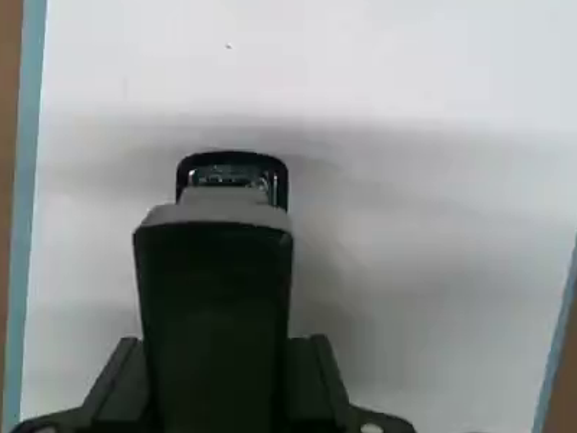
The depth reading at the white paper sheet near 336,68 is 20.5 centimeters.
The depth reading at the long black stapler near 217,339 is 11.6 centimeters.
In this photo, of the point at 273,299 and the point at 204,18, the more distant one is the point at 204,18.
